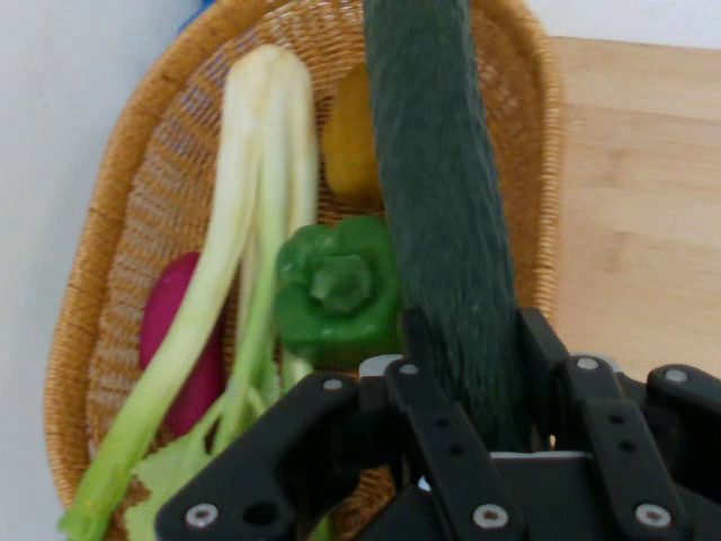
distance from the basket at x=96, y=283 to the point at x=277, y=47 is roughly 18.2 centimeters
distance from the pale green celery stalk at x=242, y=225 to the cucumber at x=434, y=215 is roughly 21.3 centimeters
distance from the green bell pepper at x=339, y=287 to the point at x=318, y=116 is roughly 17.7 centimeters
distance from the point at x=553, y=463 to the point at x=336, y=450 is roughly 4.5 centimeters
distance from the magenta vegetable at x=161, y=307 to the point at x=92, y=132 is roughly 21.7 centimeters
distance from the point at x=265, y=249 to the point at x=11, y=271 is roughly 23.1 centimeters
